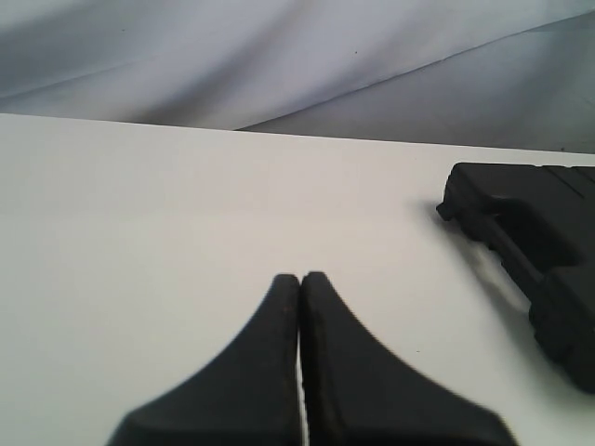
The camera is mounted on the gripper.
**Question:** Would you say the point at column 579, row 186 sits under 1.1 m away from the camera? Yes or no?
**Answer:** yes

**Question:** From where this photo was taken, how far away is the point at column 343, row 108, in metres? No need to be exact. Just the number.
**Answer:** 0.96

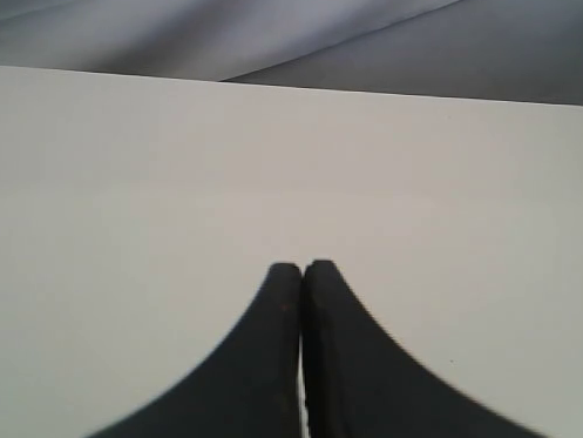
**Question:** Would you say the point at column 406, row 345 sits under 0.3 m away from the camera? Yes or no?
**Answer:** no

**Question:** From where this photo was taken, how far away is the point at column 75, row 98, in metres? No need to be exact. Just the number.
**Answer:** 0.61

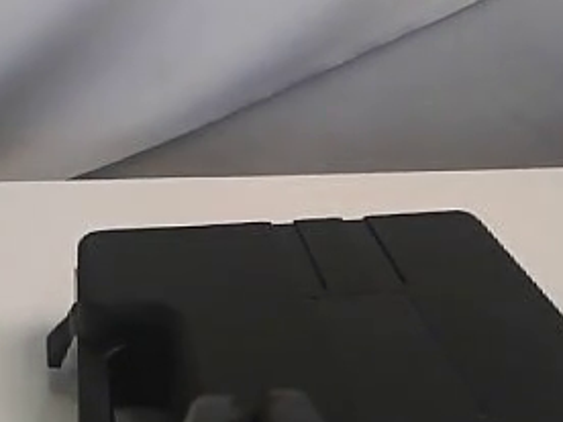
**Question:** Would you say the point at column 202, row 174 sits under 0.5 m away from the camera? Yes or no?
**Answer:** no

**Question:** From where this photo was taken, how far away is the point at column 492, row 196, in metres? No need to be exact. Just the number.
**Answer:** 0.68

